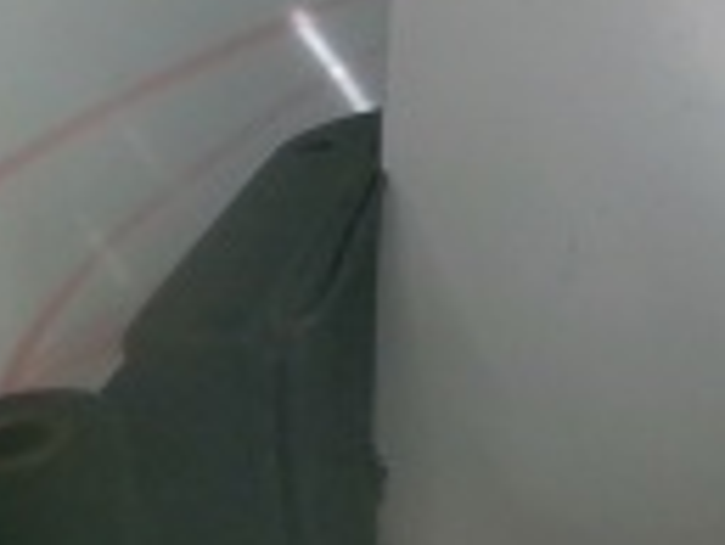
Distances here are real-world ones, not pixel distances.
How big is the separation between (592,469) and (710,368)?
1.1 cm

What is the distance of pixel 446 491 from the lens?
0.286ft

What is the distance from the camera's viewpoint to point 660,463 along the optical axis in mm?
82

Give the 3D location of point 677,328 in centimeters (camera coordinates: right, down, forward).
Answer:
(2.1, 0.4, 8.2)

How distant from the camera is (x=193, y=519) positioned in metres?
0.074

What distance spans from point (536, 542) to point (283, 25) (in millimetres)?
62

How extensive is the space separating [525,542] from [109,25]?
7.3 centimetres

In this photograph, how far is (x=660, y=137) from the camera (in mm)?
83

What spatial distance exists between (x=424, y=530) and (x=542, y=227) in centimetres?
2.2

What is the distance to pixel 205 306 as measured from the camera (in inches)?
3.03

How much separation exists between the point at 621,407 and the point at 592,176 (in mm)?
16

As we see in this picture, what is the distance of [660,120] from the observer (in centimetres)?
8.3

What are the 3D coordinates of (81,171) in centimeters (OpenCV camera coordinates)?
(-2.7, -1.0, 13.2)

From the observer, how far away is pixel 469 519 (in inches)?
3.42

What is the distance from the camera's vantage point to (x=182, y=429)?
2.87 inches

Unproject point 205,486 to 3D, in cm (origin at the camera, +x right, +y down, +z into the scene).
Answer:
(-0.8, 1.2, 7.3)

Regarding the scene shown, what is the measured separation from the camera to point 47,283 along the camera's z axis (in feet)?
0.434
